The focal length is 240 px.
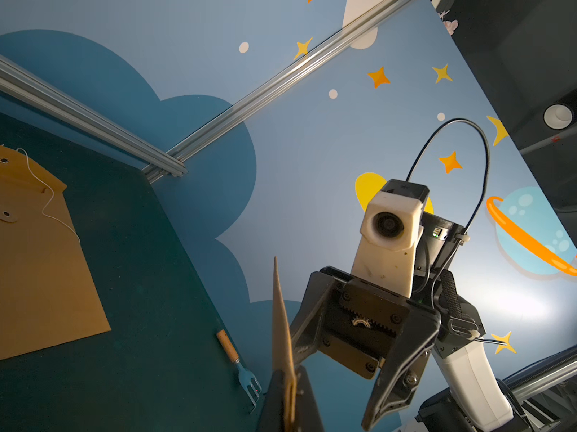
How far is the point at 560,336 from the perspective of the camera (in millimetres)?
625

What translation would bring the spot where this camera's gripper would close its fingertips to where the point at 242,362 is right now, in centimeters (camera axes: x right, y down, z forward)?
(-13.1, 33.9, 57.7)

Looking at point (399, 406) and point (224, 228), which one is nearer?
point (399, 406)

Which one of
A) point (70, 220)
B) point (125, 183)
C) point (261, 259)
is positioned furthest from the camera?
point (261, 259)

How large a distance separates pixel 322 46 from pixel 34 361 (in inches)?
31.66

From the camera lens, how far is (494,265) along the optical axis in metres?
0.651

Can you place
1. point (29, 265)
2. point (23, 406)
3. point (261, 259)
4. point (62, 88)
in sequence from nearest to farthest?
point (23, 406)
point (29, 265)
point (62, 88)
point (261, 259)

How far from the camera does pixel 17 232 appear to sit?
30.2 cm

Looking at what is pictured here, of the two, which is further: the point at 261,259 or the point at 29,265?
the point at 261,259

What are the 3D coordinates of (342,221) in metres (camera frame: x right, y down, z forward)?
(0.153, 0.020, 0.688)

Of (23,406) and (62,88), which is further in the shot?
(62,88)

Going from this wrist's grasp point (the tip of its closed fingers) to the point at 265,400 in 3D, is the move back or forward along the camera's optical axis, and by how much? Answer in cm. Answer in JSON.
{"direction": "back", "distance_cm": 1.8}

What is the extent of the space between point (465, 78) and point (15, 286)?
38.98 inches

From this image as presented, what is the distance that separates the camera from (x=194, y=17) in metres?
0.450

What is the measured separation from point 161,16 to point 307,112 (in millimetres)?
394

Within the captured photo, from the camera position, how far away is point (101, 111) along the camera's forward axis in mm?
493

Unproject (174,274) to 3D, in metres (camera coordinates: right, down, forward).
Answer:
(-0.269, 0.132, 0.563)

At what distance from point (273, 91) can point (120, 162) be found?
43.3cm

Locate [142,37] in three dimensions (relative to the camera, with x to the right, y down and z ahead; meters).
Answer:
(-0.245, -0.278, 0.430)

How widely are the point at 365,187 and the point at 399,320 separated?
544 mm

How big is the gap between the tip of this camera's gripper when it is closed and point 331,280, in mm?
121

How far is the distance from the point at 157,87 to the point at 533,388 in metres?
1.111

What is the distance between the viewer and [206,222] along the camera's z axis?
713mm

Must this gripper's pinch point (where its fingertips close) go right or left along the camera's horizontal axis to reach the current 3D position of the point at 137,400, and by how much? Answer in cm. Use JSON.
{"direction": "left", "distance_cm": 21.4}

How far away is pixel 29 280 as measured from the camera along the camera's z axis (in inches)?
11.20

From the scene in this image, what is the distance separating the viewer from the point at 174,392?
38.6 cm

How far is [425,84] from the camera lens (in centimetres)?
69.5
